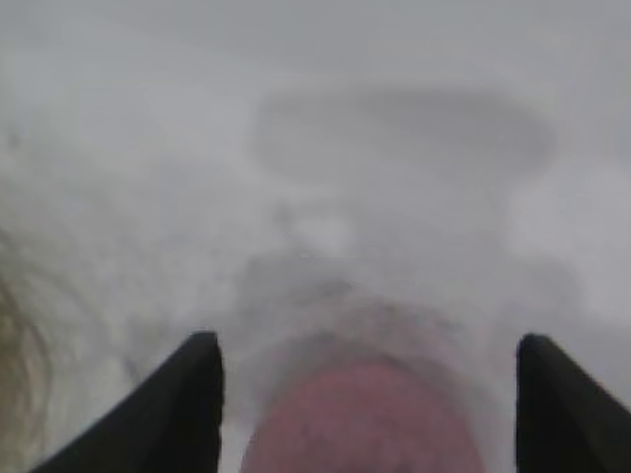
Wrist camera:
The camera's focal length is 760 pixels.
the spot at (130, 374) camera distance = 0.22 metres
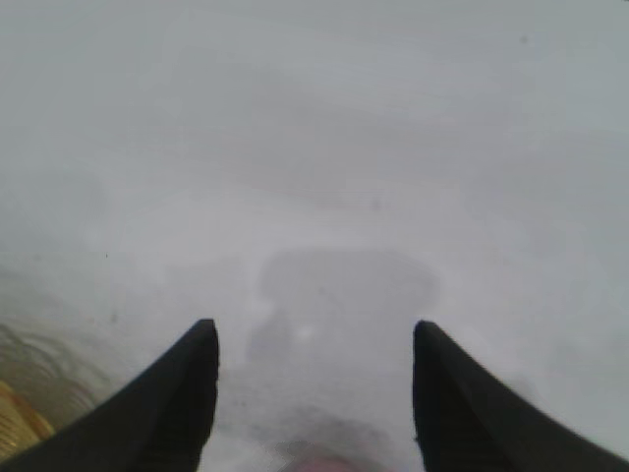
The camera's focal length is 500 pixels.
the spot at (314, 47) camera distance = 0.27 metres
